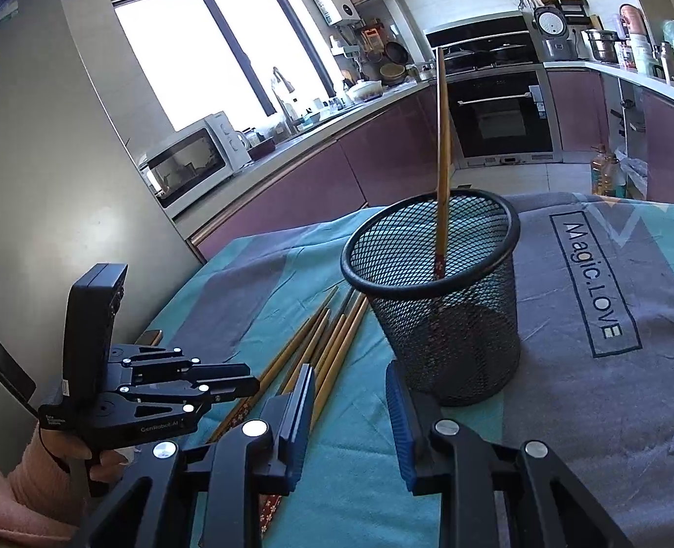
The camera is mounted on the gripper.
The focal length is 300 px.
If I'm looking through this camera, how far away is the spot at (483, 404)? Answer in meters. Around 0.148 meters.
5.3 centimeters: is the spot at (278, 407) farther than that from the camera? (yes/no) Yes.
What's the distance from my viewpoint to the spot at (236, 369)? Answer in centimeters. Around 23.9 centimeters.
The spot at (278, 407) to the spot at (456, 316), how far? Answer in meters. Around 0.079 meters.
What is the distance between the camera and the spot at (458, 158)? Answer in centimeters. Around 229.2 centimeters.
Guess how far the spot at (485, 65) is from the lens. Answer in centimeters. Around 172.4 centimeters.
